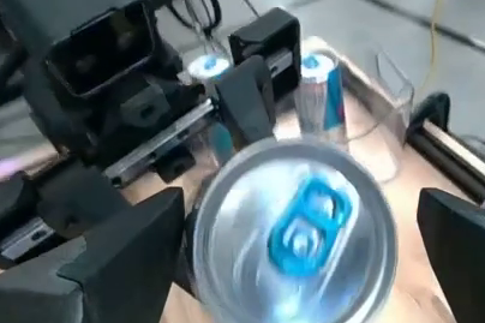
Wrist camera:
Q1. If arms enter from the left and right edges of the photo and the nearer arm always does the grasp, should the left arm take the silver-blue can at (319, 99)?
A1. No.

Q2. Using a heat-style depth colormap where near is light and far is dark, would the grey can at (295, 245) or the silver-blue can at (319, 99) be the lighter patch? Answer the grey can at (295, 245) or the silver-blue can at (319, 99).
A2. The grey can.

